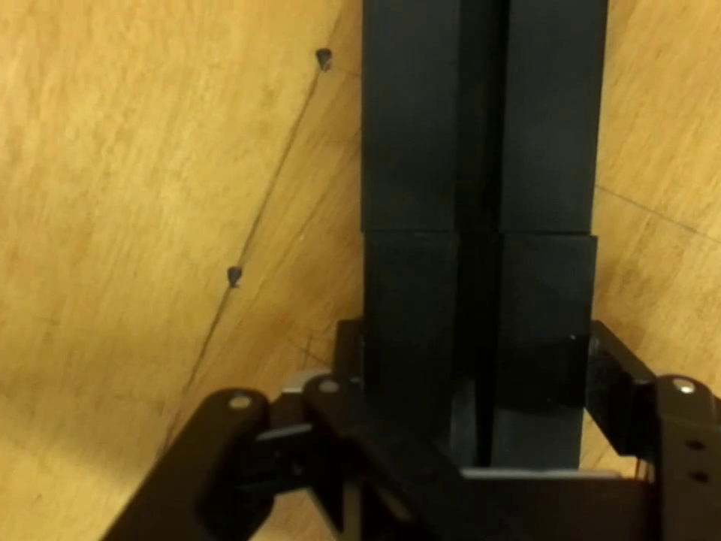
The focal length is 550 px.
**Determine whether the surface at (73, 352) is located at a distance greater than 230 millimeters from the camera. (yes/no)**
No.

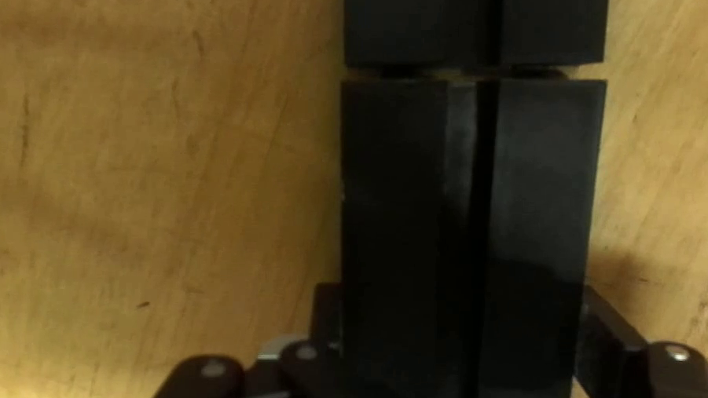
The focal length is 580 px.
**Determine whether the surface at (252, 291) is located at a distance greater than 300 millimeters from the camera. (yes/no)**
No.

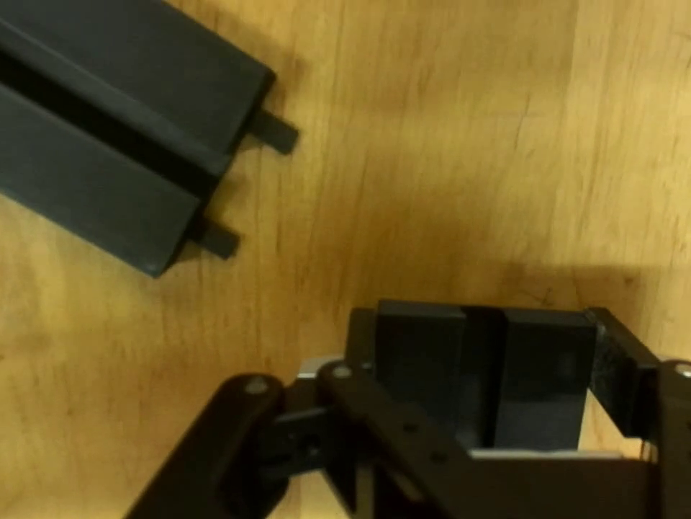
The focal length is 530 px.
**Determine whether the surface at (34, 312) is located at a distance greater than 130 millimeters from the camera. (yes/no)**
Yes.

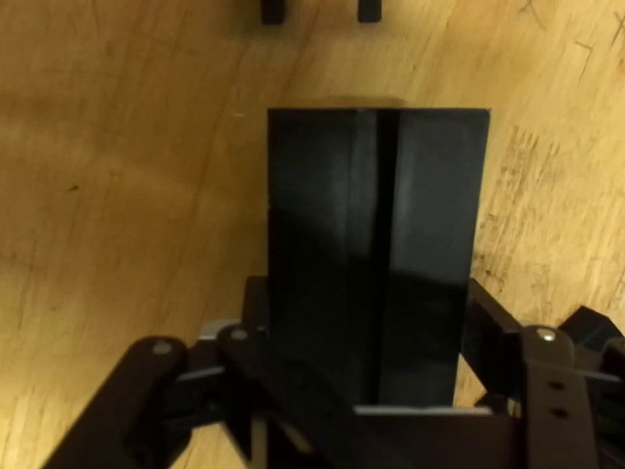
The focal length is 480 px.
**Determine whether the surface at (171, 440) is located at a distance greater than 60 millimeters from the camera. (yes/no)**
Yes.

